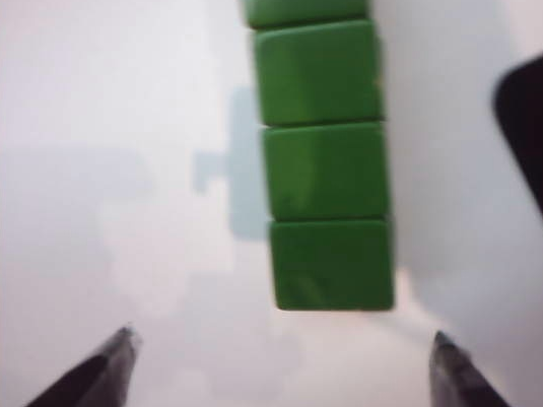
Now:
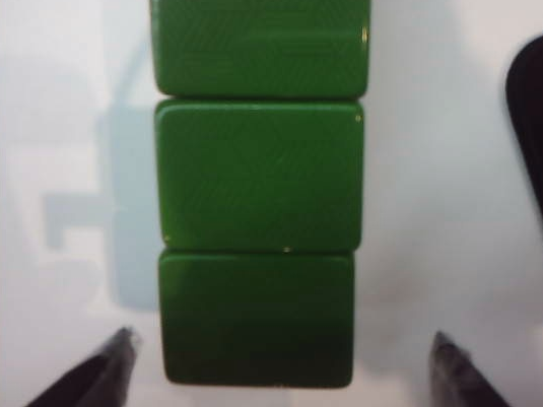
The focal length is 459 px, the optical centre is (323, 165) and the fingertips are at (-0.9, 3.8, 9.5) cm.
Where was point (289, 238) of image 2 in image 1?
[344, 209]
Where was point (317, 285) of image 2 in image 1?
[364, 239]
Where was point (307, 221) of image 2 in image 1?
[353, 197]
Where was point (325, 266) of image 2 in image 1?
[368, 226]
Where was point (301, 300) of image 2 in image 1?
[355, 250]
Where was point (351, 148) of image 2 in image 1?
[376, 150]
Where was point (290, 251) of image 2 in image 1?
[345, 217]
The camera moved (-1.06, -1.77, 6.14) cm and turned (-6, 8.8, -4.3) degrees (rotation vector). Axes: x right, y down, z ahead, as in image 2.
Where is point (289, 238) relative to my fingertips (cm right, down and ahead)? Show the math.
Same point in image 1: (344, 209)
Lens distortion: small
Without the rotation = (344, 209) rotated by (6, -8.8, 4.3) degrees = (272, 160)
Parallax in y = 160 - 238 = -78 px
Pixels from centre = 160 - 165 = -5 px
Depth = (focal length * move down - pixels from centre * move ahead) / parallax = (459 * (-1.77) - (-5) * 6.14) / (-78) = (-812.43 - (-30.7)) / (-78) = -781.73 / (-78) = 10.0 cm
Right of the camera = (x - centre x) * depth / focal length = (289 - 323) * 10.0 / 459 = -0.7 cm
Down from the camera = (y - centre y) * depth / focal length = (238 - 165) * 10.0 / 459 = 1.6 cm
From the fingertips = (right, down, depth) - fingertips = (-0.7, 1.6, 10.0) - (-0.9, 3.8, 9.5) = (0.2, -2.2, 0.5) cm
Would closing now pinch that exact spot? no
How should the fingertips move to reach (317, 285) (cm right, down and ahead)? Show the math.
Same point in image 1: (364, 239)
Lens distortion: small
Without the rotation = (364, 239) rotated by (6, -8.8, 4.3) degrees = (289, 190)
Parallax in y = 190 - 285 = -95 px
Pixels from centre = 190 - 165 = 25 px
Depth = (focal length * move down - pixels from centre * move ahead) / parallax = (459 * (-1.77) - 25 * 6.14) / (-95) = (-812.43 - 153.5) / (-95) = -965.93 / (-95) = 10.2 cm
Right of the camera = (x - centre x) * depth / focal length = (317 - 323) * 10.2 / 459 = -0.1 cm
Down from the camera = (y - centre y) * depth / focal length = (285 - 165) * 10.2 / 459 = 2.7 cm
From the fingertips = (right, down, depth) - fingertips = (-0.1, 2.7, 10.2) - (-0.9, 3.8, 9.5) = (0.8, -1.1, 0.7) cm
Would closing now pinch that exact spot? maybe
